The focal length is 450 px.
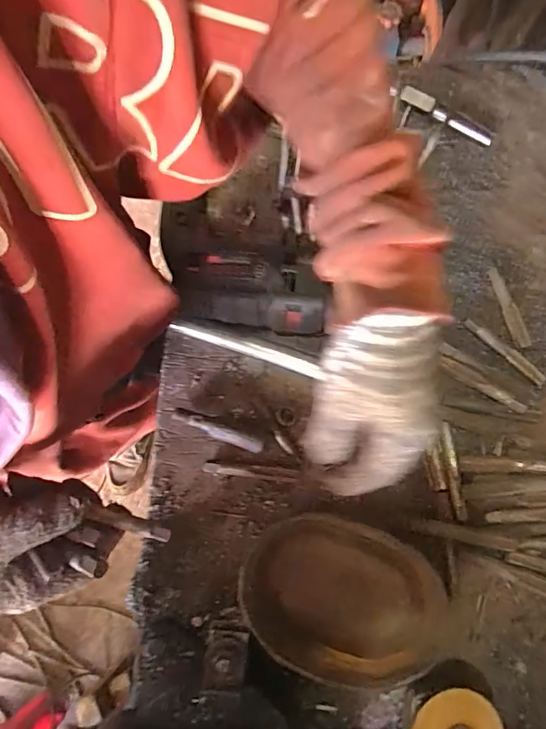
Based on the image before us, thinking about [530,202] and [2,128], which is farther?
[530,202]

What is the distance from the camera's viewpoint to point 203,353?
51.8cm

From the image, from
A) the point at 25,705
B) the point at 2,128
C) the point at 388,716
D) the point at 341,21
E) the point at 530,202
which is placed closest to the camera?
the point at 2,128

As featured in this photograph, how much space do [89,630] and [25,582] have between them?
3.379 feet

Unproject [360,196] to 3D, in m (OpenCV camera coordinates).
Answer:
(0.055, -0.098, 0.267)

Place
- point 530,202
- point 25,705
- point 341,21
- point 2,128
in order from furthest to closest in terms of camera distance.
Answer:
point 25,705, point 530,202, point 341,21, point 2,128

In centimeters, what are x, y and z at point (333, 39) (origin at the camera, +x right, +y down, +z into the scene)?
(3.6, -17.4, 25.0)

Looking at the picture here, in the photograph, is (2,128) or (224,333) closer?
(2,128)

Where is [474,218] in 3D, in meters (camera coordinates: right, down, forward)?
(0.251, -0.174, 0.532)

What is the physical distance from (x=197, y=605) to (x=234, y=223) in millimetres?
423

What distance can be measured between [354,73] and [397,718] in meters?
0.538

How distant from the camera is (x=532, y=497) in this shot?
0.426 m

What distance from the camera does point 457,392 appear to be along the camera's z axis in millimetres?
472

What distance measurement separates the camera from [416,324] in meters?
0.270

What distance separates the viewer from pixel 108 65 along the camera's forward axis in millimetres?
218

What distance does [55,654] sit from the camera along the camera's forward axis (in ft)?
3.904

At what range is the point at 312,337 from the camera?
51.7cm

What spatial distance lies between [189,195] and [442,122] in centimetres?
38.5

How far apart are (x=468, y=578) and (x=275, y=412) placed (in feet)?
0.878

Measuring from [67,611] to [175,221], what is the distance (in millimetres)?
1164

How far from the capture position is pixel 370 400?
0.286 m

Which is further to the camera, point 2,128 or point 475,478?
point 475,478

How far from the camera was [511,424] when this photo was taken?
46.1 centimetres
